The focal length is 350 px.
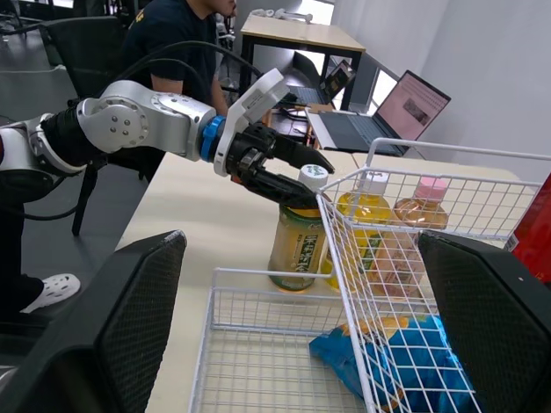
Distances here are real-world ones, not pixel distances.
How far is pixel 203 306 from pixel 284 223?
0.127m

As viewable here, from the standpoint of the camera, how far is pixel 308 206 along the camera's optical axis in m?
0.337

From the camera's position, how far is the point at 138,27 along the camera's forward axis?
93.3cm

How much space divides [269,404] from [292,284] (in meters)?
0.135

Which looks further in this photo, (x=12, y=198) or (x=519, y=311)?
(x=12, y=198)

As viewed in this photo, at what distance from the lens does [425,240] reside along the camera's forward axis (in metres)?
0.100

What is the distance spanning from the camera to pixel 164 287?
0.273ft

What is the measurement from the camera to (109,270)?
7.0 centimetres

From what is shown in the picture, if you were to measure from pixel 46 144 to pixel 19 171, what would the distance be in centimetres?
3.6

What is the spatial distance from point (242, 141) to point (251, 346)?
203 mm

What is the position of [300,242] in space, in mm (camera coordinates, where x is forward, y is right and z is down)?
(363, 27, 38)

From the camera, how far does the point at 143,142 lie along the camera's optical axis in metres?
0.350

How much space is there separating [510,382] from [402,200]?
12.28 inches

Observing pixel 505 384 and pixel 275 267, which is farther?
pixel 275 267

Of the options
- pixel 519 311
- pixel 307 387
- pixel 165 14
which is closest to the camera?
pixel 519 311

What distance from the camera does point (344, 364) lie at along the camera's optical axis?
0.965 ft

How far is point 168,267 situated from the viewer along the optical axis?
0.284 feet

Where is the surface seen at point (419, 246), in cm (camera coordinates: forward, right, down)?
(10.5, 4.4, 1.2)

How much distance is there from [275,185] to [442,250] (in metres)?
0.248

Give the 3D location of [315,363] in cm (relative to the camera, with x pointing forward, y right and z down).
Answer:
(32.9, 3.8, 15.2)

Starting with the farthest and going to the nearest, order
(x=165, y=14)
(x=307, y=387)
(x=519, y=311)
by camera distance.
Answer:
(x=165, y=14) → (x=307, y=387) → (x=519, y=311)

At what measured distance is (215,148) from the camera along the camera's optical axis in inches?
13.62

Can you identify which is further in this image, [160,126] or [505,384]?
[160,126]
